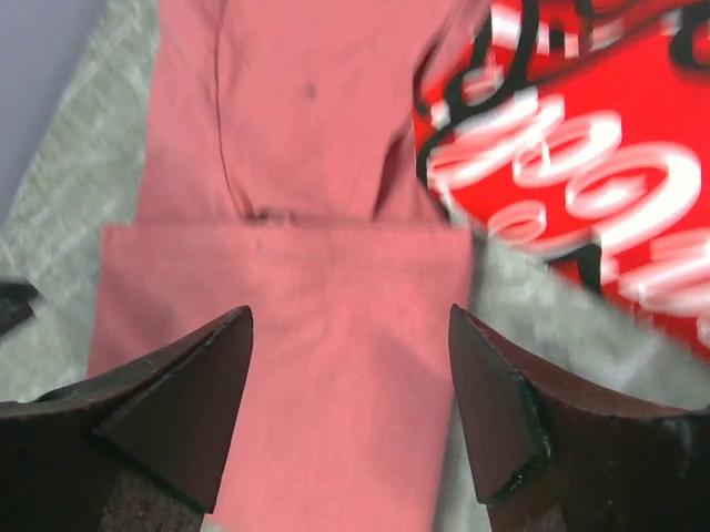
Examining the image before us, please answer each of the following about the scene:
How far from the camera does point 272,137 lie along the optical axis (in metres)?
0.275

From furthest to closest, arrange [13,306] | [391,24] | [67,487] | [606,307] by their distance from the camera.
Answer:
[391,24], [13,306], [606,307], [67,487]

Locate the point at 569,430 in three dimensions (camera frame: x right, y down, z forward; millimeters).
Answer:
(29, 23, 61)

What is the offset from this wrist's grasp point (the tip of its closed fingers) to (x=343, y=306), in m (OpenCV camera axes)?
(-0.006, 0.005, 0.094)

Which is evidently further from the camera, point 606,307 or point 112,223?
point 112,223

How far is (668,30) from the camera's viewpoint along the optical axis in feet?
0.511

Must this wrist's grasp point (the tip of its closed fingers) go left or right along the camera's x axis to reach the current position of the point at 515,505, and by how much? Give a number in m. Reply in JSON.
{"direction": "right", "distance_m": 0.034}

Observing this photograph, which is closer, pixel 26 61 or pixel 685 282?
pixel 685 282

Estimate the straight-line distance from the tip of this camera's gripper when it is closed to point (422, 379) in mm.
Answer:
87

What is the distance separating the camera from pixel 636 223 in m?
0.157

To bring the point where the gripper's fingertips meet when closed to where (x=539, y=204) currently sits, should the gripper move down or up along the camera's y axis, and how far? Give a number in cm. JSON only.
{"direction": "up", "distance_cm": 4.2}

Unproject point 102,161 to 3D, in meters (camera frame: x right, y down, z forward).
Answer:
(-0.218, -0.086, 0.361)

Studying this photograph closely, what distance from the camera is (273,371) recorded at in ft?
0.837

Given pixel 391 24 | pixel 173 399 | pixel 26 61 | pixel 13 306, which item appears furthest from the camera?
pixel 26 61

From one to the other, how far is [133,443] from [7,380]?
1.502 feet

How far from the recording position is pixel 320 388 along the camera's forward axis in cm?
24.1

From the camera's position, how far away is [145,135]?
337mm

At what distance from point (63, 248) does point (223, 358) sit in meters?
0.348

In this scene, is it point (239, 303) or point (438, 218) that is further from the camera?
point (239, 303)

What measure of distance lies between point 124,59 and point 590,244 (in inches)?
14.87

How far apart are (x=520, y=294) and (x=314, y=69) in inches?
7.13

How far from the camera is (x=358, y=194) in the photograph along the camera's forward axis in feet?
0.775

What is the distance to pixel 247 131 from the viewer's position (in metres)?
0.287

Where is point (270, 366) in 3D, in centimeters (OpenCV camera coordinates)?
(-5.5, 6.0, 25.7)

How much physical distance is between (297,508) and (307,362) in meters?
0.079

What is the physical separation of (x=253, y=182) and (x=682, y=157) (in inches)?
8.61

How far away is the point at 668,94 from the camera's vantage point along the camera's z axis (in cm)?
15.3
